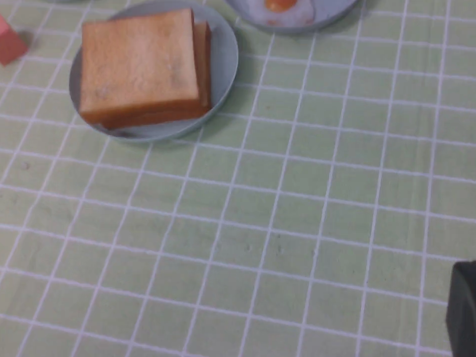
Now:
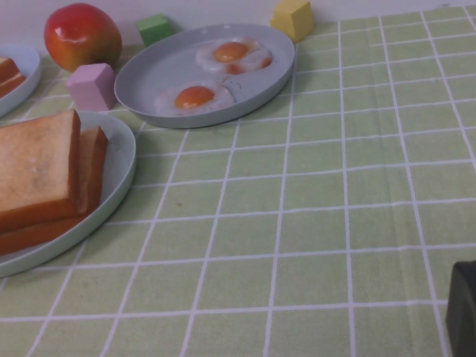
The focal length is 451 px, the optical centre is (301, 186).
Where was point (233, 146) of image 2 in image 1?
[309, 60]
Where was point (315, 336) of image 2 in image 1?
[351, 221]
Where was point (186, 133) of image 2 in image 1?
[273, 37]
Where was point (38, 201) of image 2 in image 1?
[177, 98]
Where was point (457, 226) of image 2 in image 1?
[458, 165]
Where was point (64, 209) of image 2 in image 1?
[194, 104]
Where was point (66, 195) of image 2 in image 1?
[197, 96]
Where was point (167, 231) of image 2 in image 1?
[260, 128]
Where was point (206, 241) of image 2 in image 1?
[287, 141]
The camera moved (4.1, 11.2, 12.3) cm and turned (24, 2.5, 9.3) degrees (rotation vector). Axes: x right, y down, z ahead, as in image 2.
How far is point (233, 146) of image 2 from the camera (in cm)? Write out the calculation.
Match in image 1: (309, 60)
Lens distortion: small
Without the rotation = (309, 60) rotated by (-24, -2.5, -9.3) degrees = (284, 254)
Shift in y = 254 - 146 = 108 px
Pixels from centre = 254 - 186 = 68 px
Depth = (focal length * move down - pixels from centre * move ahead) / shift = (451 * 11.2 - 68 * 12.3) / 108 = (5051.2 - 836.4) / 108 = 4214.8 / 108 = 39.0 cm
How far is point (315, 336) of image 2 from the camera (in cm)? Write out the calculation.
Match in image 1: (351, 221)
Lens distortion: small
Without the rotation = (351, 221) rotated by (-24, -2.5, -9.3) degrees = (358, 420)
Shift in y = 420 - 336 = 84 px
Pixels from centre = 420 - 186 = 234 px
Depth = (focal length * move down - pixels from centre * move ahead) / shift = (451 * 11.2 - 234 * 12.3) / 84 = (5051.2 - 2878.2) / 84 = 2173 / 84 = 25.9 cm
